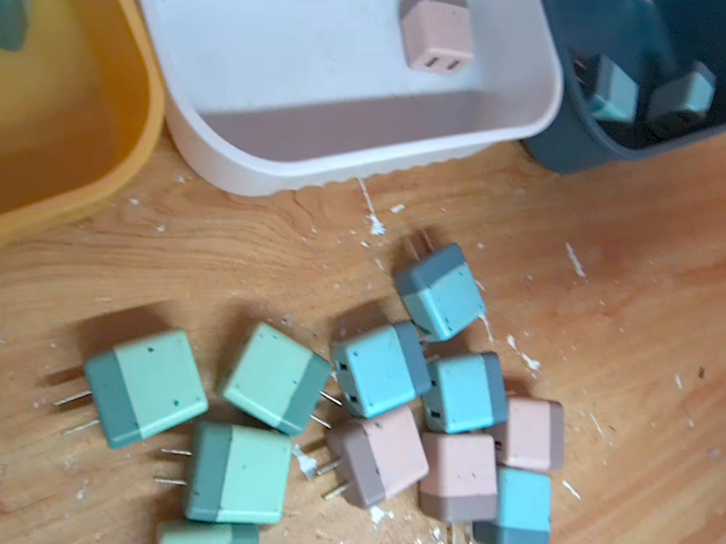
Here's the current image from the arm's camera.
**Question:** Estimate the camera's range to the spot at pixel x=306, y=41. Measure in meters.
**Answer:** 0.327

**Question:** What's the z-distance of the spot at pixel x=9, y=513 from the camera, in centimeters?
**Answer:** 21.6

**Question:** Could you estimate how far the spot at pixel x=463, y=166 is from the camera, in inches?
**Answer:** 14.7

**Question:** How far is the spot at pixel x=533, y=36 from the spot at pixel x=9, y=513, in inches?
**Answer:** 15.0

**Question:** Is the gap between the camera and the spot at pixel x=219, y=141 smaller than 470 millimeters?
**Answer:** yes

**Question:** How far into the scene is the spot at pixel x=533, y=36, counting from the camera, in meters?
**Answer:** 0.347

